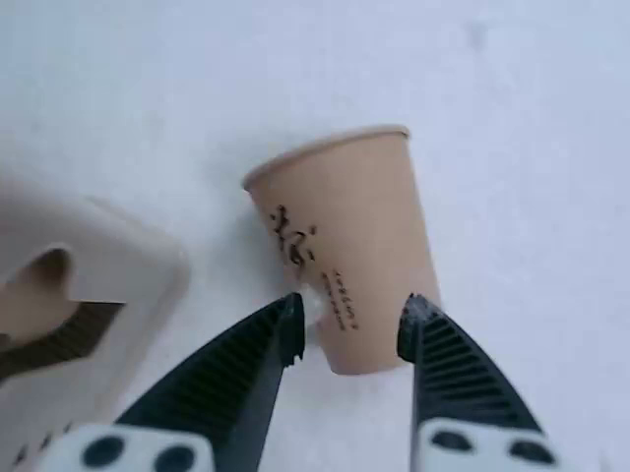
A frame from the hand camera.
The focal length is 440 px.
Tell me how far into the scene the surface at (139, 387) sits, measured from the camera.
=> 21.3 cm or so.
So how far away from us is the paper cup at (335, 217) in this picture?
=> Maybe 15.8 cm.
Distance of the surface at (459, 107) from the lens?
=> Roughly 23.6 cm from the viewpoint.
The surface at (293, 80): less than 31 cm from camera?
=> Yep.
